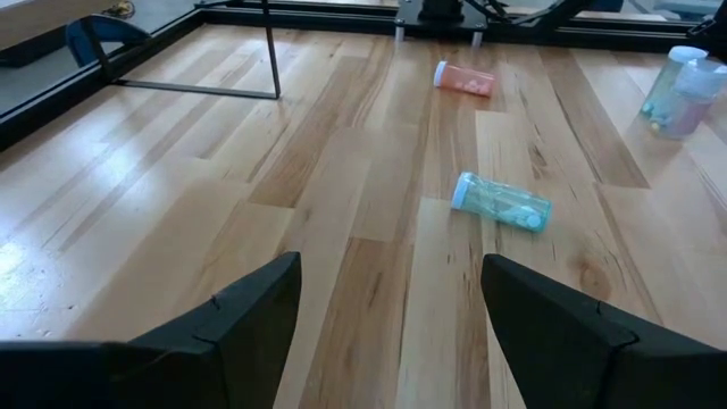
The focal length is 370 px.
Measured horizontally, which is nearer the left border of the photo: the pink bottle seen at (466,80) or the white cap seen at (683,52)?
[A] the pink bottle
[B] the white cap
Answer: A
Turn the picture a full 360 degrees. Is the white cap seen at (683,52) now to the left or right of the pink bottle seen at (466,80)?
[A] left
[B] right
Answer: B
